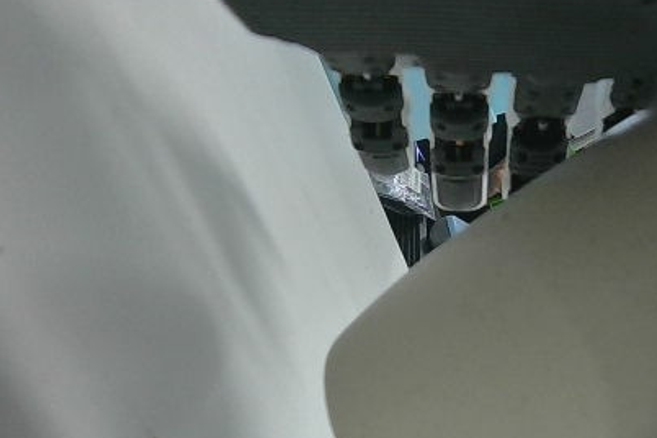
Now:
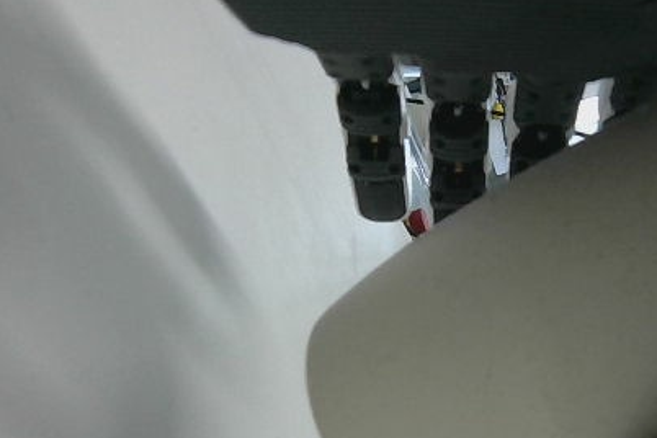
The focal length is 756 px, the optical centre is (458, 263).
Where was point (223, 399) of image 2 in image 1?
out of view
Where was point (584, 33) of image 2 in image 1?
on the gripper
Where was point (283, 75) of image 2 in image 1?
out of view
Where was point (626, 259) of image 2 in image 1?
moved
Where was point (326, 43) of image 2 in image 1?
on the gripper
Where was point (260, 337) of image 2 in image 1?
out of view
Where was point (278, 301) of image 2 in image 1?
out of view
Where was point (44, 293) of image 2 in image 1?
out of view
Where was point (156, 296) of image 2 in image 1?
out of view
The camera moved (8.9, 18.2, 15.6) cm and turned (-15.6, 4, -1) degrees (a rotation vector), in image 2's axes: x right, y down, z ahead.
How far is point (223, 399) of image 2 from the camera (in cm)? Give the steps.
Same point in image 1: out of view, so can't triangulate
Depth ≈ 24.8 cm
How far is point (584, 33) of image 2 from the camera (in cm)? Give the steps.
Same point in image 1: it moves with the camera, so can't triangulate
Depth ≈ 8.8 cm
